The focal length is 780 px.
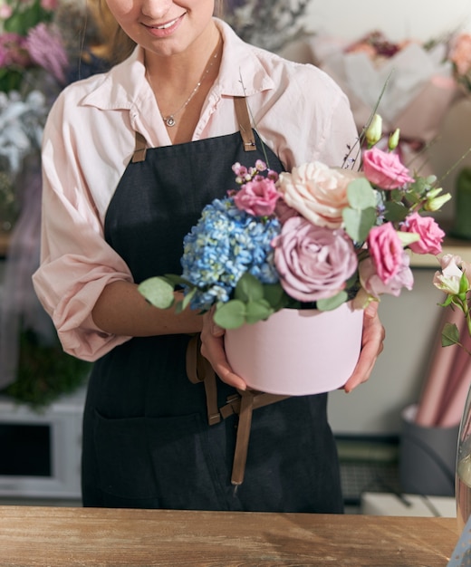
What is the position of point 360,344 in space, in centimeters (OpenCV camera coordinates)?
(16, 8, 98)

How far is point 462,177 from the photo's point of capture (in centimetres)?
243

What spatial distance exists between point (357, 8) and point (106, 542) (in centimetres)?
215

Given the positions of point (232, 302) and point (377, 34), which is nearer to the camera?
point (232, 302)

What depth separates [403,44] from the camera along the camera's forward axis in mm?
2492

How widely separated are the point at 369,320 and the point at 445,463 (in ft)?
5.66

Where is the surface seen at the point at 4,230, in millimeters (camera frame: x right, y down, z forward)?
(-740, -169, 2492)

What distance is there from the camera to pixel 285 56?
2.62 metres

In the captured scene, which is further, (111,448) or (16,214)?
(16,214)

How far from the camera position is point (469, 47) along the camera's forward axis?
2.44 m

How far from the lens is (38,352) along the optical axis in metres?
2.50

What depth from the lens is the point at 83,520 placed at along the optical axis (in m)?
1.01

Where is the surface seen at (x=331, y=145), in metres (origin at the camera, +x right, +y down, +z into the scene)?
(0.15, -0.21, 1.19)

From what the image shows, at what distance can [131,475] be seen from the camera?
1.26m

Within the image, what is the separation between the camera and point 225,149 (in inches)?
46.6

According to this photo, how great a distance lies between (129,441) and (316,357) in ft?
1.66

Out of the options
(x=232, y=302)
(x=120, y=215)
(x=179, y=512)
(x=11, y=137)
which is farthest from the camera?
(x=11, y=137)

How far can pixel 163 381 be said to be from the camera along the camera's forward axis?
1.25m

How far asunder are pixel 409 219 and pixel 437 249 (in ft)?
0.15

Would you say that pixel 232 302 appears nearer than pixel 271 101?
Yes

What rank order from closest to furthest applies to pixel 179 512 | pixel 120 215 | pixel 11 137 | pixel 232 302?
pixel 232 302 < pixel 179 512 < pixel 120 215 < pixel 11 137

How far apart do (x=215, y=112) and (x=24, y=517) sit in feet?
2.12

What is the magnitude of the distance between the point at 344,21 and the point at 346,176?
6.58 feet
